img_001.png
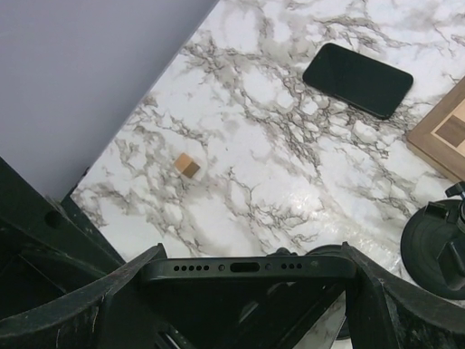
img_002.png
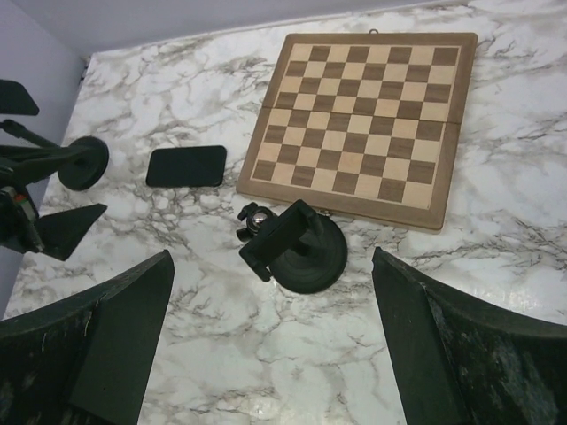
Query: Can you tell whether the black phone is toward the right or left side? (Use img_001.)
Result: right
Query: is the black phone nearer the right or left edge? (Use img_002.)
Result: left
